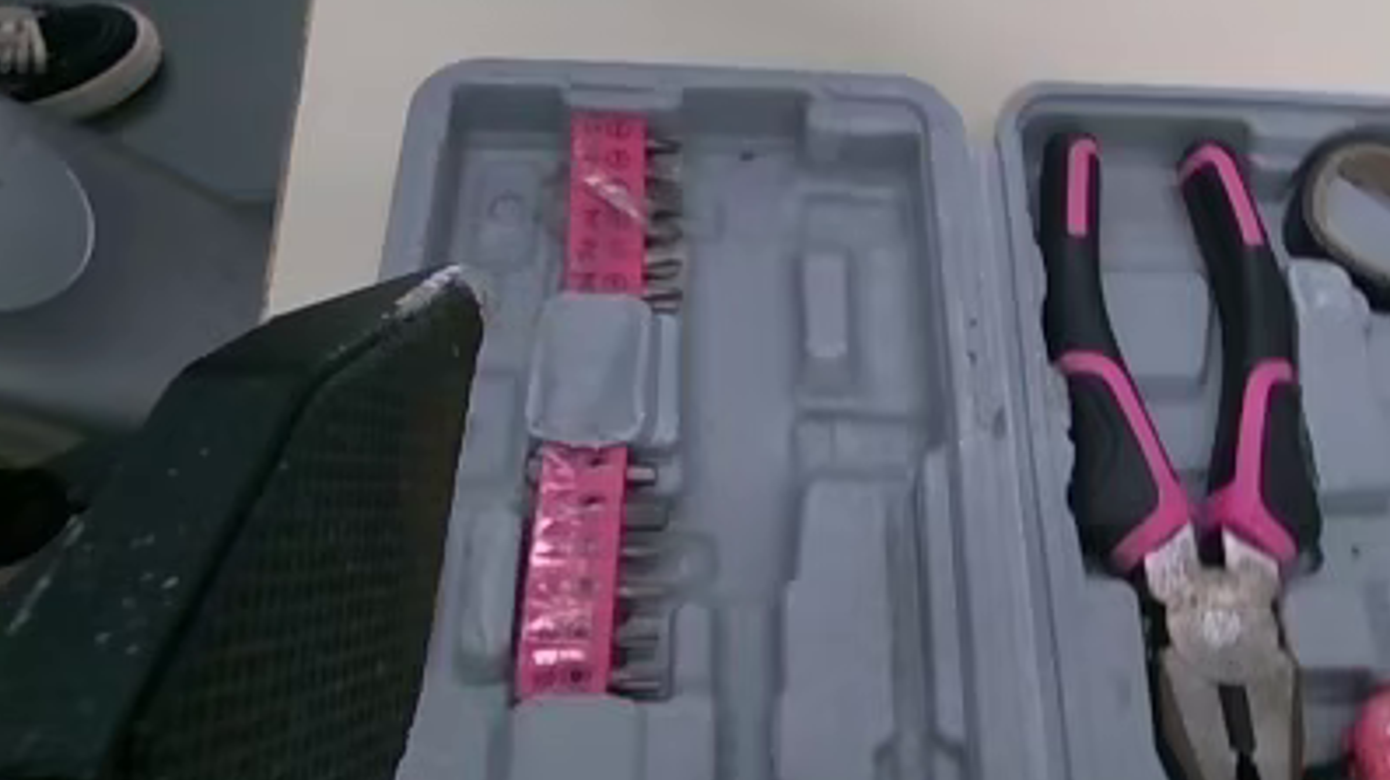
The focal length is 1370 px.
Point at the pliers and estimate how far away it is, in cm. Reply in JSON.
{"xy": [1213, 564], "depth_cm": 26.0}
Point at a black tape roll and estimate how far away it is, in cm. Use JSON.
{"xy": [1367, 162], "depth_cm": 31.4}
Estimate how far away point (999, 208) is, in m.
0.290
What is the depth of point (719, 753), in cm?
23.4
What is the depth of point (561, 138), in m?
0.302
